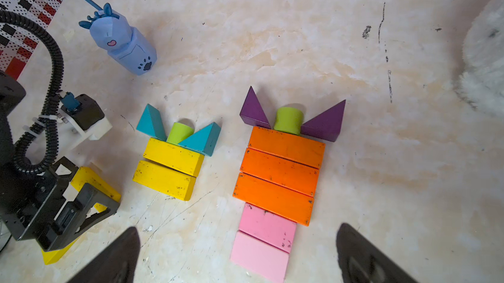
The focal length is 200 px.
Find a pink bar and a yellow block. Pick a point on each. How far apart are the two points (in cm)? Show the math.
Pink bar: at (267, 226), depth ≈ 22.1 cm
Yellow block: at (159, 178), depth ≈ 27.7 cm
Difference in the image plane ≈ 14.4 cm
Depth difference = 27.7 - 22.1 = 5.6 cm
Total distance = √(difference in the image plane² + depth difference²) = √(14.4² + 5.6²) = 15.5 cm
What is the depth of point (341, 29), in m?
0.29
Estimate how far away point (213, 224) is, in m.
0.25
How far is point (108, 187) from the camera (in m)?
0.30
